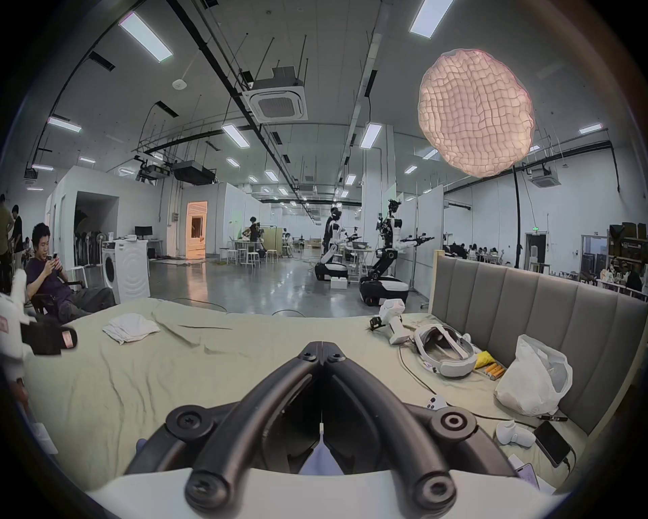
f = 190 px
greater camera distance (the surface at (162,316), the surface at (279,194)):
The surface at (279,194)
greater camera distance (the surface at (339,134), the surface at (249,379)):
The surface at (339,134)
greater camera distance (the surface at (266,112), the surface at (194,212)):
The surface at (194,212)
the surface at (246,115) range from camera:
10.3 feet
